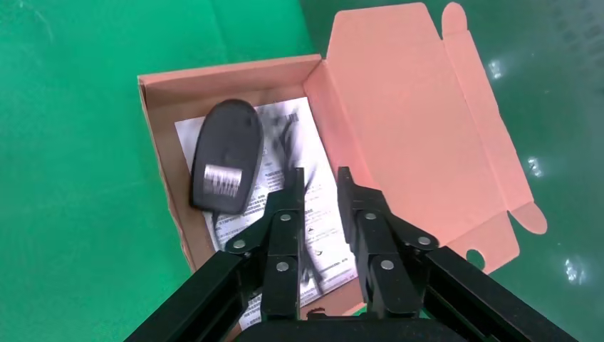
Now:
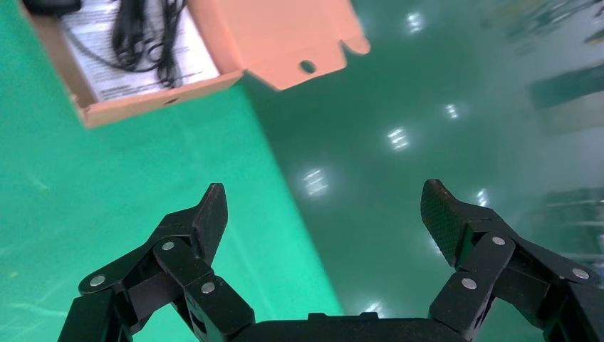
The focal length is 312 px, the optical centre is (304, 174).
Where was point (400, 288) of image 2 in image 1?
out of view
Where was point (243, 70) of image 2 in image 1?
hidden
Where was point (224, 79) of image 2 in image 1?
hidden
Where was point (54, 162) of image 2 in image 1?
out of view
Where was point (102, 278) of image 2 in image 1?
on the gripper
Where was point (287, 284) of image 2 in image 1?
out of view
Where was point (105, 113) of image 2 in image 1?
out of view
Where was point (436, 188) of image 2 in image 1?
on the gripper
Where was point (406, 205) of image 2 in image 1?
out of view
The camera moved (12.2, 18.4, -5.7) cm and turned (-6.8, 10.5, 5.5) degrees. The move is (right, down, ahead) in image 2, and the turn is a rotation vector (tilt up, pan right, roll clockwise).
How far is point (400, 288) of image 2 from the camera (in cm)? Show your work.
Same point in image 1: out of view, so can't triangulate
Depth ~ 54.6 cm
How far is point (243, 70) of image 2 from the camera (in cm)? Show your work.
Same point in image 1: hidden, so can't triangulate
Depth ~ 37.5 cm
